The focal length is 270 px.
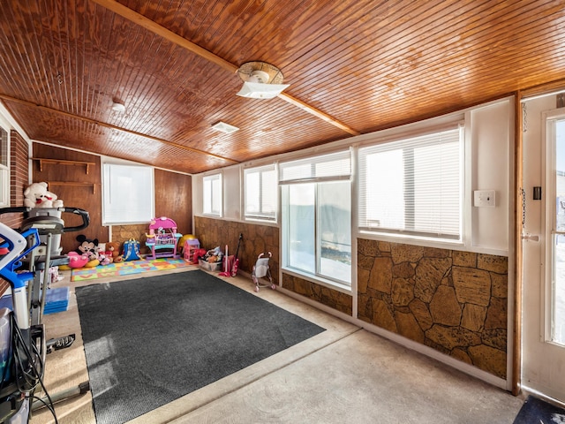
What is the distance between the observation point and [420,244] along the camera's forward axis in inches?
108

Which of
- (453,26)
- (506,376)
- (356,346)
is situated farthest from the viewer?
(356,346)

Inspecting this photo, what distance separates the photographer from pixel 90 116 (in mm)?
3725

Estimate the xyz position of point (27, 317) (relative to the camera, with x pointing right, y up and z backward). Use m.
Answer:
(-1.58, -0.65, -1.70)

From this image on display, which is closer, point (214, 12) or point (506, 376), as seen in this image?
point (214, 12)

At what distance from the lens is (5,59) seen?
230 cm

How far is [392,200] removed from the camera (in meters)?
3.01

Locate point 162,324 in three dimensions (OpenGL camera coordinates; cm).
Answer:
(-145, -136, -333)

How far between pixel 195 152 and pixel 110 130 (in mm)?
1368

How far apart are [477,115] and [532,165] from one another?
1.95 feet

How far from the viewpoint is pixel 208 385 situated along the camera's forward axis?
7.34ft

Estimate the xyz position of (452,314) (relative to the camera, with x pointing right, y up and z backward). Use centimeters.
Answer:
(156, -94, -252)

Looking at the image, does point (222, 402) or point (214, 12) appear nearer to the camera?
point (214, 12)

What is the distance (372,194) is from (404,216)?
48 cm

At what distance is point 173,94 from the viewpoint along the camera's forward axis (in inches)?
109

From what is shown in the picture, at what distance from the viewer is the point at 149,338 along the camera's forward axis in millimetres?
2984

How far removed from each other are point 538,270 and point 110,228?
25.7ft

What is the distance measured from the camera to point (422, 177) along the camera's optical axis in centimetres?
274

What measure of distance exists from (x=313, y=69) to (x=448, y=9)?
35.5 inches

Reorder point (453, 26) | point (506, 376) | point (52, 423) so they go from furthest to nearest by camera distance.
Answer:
1. point (506, 376)
2. point (52, 423)
3. point (453, 26)

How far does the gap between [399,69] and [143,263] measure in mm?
6562

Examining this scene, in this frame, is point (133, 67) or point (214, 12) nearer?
point (214, 12)

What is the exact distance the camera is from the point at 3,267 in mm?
1478
